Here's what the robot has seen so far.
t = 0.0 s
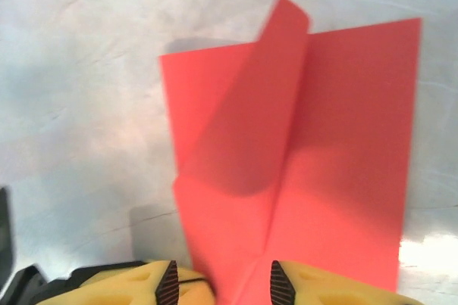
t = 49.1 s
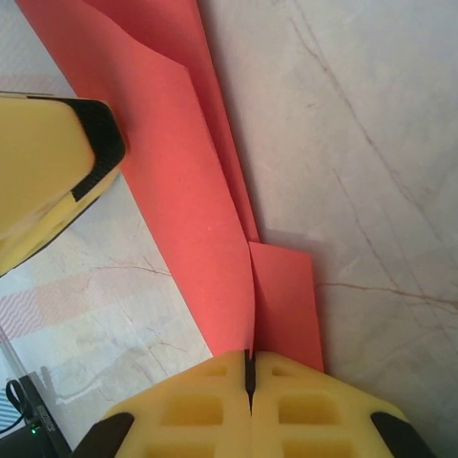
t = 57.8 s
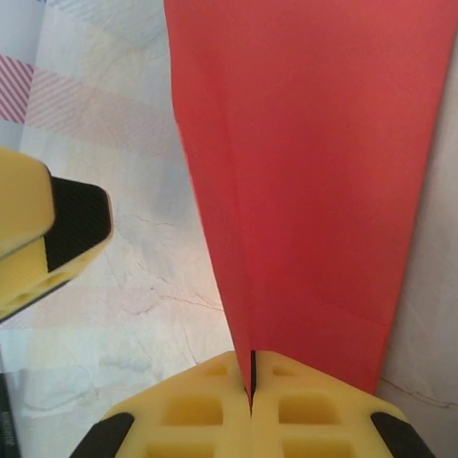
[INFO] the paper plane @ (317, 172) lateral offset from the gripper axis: Right by 19 mm.
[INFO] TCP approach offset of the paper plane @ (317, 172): 36 mm.
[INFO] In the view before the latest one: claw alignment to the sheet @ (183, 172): Left by 16 mm, then up by 45 mm.
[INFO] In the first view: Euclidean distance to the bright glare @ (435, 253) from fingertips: 72 mm.
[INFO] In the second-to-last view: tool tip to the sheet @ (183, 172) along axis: 19 mm.
